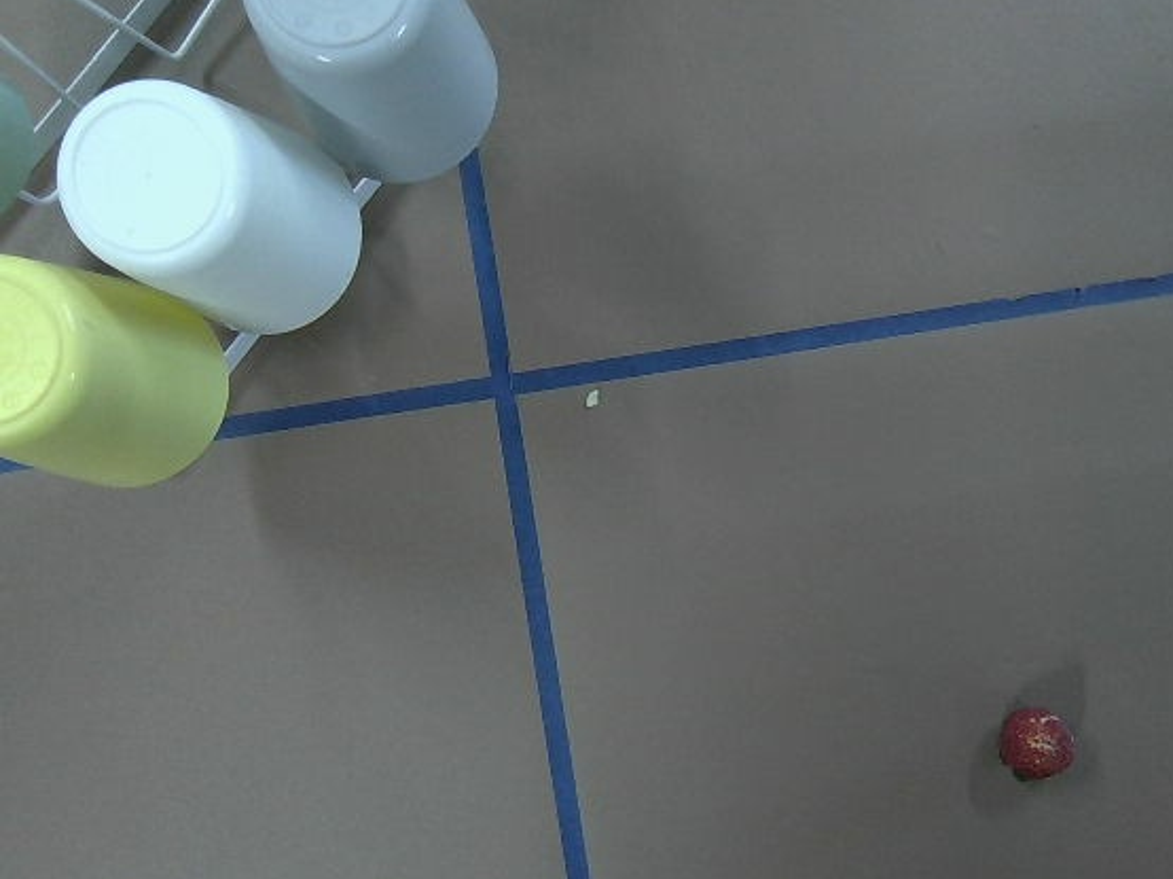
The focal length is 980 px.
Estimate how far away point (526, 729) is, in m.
0.438
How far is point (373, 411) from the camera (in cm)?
44.0
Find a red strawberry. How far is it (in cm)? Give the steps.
Position in the image: (1038, 740)
Edge pixels: (1000, 744), (1072, 744)
Apparent size = 1072 - 1000 = 72 px
Physical size ~ 2.9 cm
Distance = focal length * physical size / apparent size = 980 * 2.9 / 72 = 39.5 cm
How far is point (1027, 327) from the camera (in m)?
0.446
